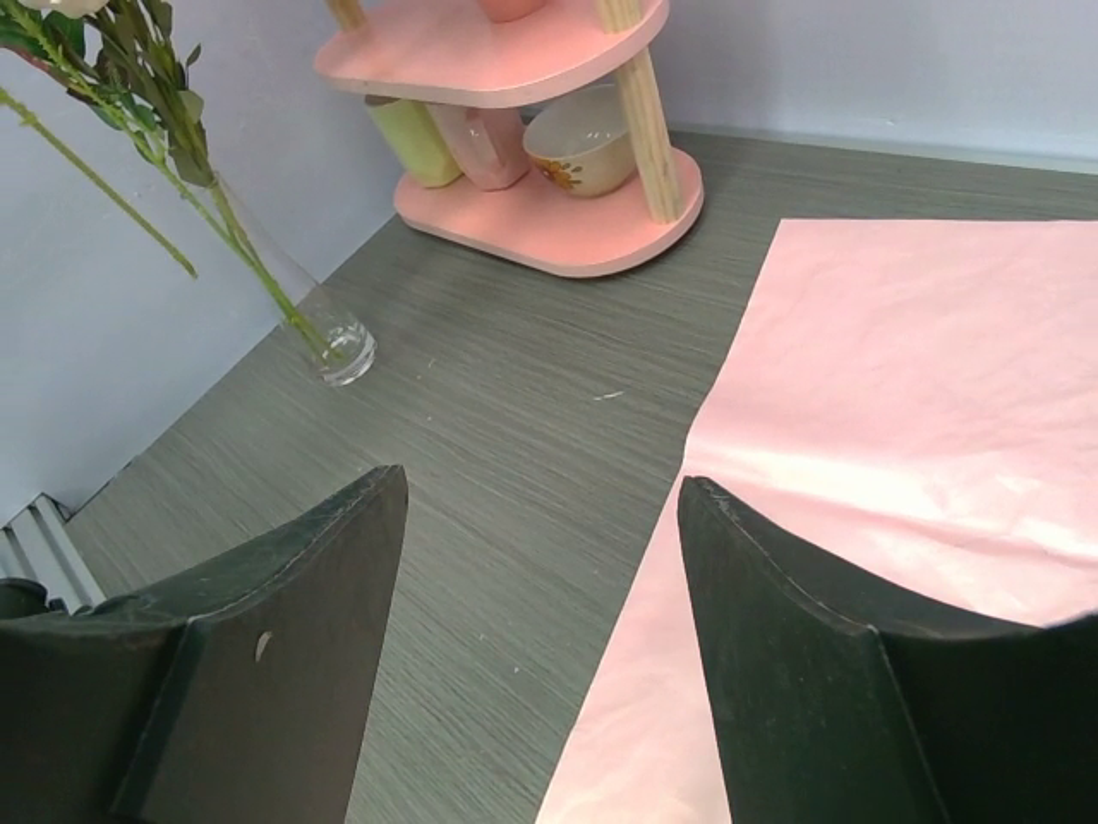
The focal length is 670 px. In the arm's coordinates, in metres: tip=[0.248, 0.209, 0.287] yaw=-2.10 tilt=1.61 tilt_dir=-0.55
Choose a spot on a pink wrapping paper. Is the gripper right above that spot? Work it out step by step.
Pink wrapping paper: pixel (901, 404)
Where the gripper would land: (726, 783)
Offset right in the picture ≈ 0.148 m
Offset up in the picture ≈ 0.204 m
Picture right, in the arm's axes = (cos(yaw), sin(yaw)) = (cos(-2.10), sin(-2.10)) = (-0.505, -0.863)
Picture up, in the arm's axes = (-sin(yaw), cos(yaw)) = (0.863, -0.505)
Move = offset right × picture right + offset up × picture up = 0.148 × (-0.505, -0.863) + 0.204 × (0.863, -0.505) = (0.101, -0.231) m
Goal = tip + move = (0.248, 0.209) + (0.101, -0.231) = (0.349, -0.022) m
Distance to move = √(0.101² + (-0.231)²) = 0.252 m
Lined up (within 0.02 m)? 0.252 ≥ 0.02, so no
